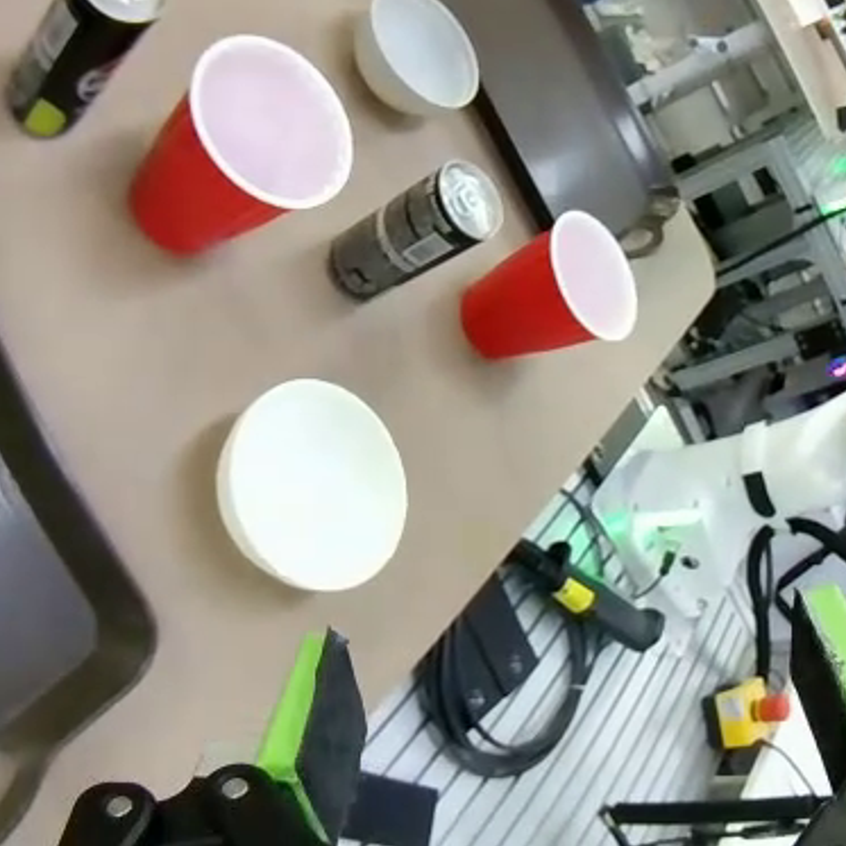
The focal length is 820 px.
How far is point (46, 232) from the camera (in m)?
0.380
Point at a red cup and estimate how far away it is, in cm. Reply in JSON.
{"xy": [563, 293], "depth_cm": 54.2}
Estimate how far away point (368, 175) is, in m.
0.590
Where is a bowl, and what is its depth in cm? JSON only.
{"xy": [311, 472], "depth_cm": 41.8}
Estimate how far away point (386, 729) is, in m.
0.607
